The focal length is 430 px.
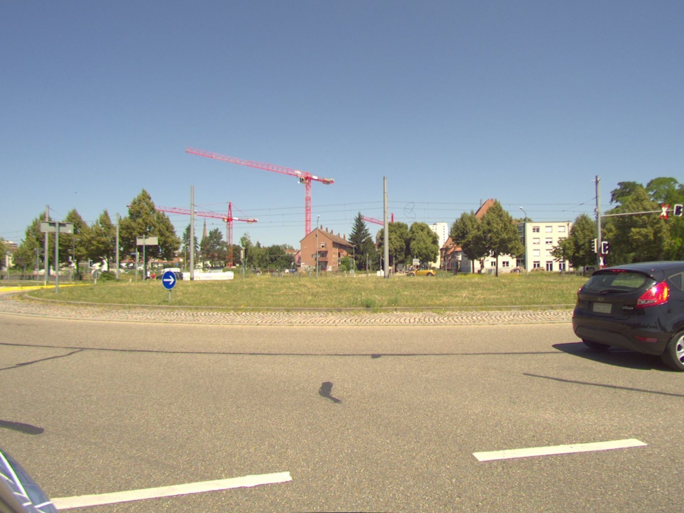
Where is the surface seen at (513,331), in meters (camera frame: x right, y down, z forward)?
(3.54, 1.50, 8.78)

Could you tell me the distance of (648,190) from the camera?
57.3 m

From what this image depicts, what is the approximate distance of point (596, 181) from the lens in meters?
35.7

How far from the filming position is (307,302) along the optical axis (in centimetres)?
1277

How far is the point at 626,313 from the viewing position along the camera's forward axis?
18.0 feet

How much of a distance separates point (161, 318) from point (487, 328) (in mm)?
8006

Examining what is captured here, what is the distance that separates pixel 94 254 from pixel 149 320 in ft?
250

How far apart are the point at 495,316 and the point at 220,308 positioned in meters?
7.56

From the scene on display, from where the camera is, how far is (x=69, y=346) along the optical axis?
25.4 feet

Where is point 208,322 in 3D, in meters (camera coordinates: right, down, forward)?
(-3.24, 1.54, 10.37)

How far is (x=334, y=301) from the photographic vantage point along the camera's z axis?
13513mm

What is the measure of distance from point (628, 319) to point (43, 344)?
9582 millimetres

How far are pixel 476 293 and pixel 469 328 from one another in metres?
7.20

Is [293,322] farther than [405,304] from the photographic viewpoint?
No

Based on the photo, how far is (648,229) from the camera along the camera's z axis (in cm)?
5105

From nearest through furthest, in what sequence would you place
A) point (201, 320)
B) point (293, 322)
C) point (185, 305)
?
point (293, 322)
point (201, 320)
point (185, 305)

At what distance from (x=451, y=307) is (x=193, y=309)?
7.47m

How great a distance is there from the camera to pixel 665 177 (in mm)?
58991

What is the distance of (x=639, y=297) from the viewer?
5548mm

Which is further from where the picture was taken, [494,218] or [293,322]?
[494,218]

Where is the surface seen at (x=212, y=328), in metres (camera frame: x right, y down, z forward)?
(-2.93, 1.58, 9.67)

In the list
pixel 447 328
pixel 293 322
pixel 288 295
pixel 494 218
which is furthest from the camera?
pixel 494 218

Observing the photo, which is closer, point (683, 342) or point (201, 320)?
point (683, 342)
